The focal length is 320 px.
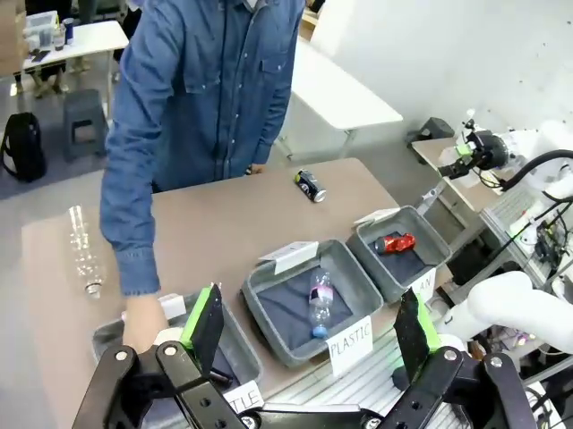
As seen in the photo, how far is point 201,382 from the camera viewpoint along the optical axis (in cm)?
8.7

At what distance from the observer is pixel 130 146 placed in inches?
20.41

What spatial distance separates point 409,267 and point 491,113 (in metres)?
2.845

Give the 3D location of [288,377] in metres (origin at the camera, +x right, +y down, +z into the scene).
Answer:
(0.005, 0.337, 0.636)

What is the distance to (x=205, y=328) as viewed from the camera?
0.119 metres

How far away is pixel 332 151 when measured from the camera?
4.006ft

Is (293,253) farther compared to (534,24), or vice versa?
(534,24)

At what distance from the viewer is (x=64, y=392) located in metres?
0.460

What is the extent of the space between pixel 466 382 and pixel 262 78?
697mm

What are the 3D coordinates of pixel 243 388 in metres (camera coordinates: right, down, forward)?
(-0.073, 0.283, 0.491)

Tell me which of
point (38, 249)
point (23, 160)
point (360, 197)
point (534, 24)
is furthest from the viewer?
point (534, 24)

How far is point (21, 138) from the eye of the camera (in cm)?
142.9

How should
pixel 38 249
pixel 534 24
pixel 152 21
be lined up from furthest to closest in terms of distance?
pixel 534 24 → pixel 38 249 → pixel 152 21

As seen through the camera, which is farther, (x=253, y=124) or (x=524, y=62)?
(x=524, y=62)

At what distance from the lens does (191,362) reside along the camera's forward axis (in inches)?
3.72

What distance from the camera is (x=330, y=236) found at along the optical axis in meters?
0.895

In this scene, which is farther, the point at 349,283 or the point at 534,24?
the point at 534,24

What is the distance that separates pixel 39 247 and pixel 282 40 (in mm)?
724

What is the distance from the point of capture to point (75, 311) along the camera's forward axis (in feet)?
1.846

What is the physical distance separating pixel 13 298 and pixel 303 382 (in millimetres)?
1528

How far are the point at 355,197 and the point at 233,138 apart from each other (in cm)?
44.6

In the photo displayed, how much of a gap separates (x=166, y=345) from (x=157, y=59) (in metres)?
0.538

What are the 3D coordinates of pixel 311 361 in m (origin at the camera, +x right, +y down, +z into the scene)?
(0.055, 0.318, 0.678)
